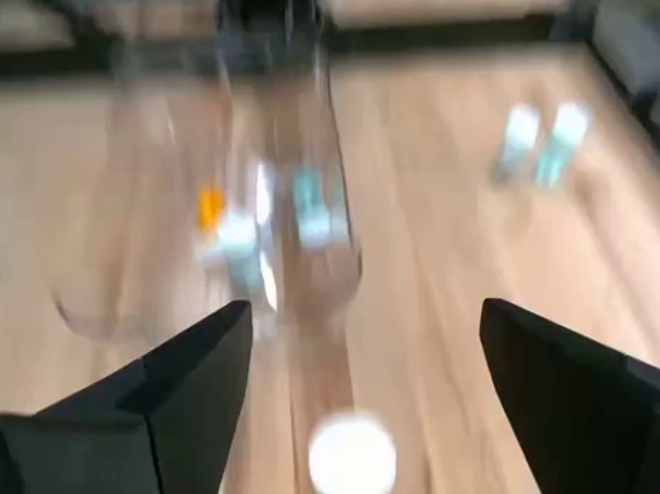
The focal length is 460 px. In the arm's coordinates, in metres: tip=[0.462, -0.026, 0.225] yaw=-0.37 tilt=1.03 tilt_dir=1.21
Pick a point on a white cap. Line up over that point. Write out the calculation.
White cap: at (352, 446)
Spot straight below the gripper: (353, 471)
Gap right in the picture ≈ -0.001 m
Gap up in the picture ≈ 0.013 m
Picture right, in the arm's axes = (cos(yaw), sin(yaw)) = (cos(-0.37), sin(-0.37)) = (0.932, -0.362)
Picture up, in the arm's axes = (-sin(yaw), cos(yaw)) = (0.362, 0.932)
Move = gap right · picture right + gap up · picture up = -0.001 · (0.932, -0.362) + 0.013 · (0.362, 0.932) = (0.004, 0.012) m
Target = tip + move = (0.462, -0.026) + (0.004, 0.012) = (0.466, -0.014) m
Length of the move = √(0.004² + 0.012²) = 0.013 m
Lined up to begin with (within 0.02 m)? 0.013 < 0.02, so yes
